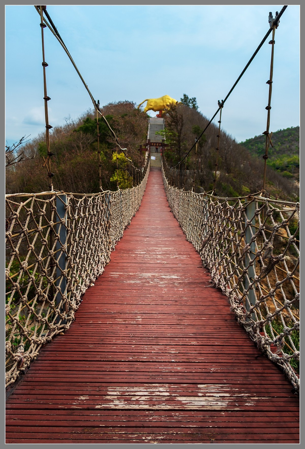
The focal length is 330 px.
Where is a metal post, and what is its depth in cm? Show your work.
Pixel: (59, 249)
Opposite edges: (61, 195), (61, 323)
Apparent size = 323 - 195 = 128 px
Real size: about 107.0 cm
Depth = focal length * real size / apparent size = 330 * 107.0 / 128 = 275.9 cm
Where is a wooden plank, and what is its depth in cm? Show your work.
Pixel: (152, 355)
Opposite edges: (31, 367), (271, 362)
Apparent size = sqrt((271 - 31)^2 + (367 - 362)^2) = 240 px
Real size: about 158.5 cm
Depth = focal length * real size / apparent size = 330 * 158.5 / 240 = 217.9 cm
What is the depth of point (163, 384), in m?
2.021
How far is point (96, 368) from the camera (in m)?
2.149
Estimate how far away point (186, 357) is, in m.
2.269
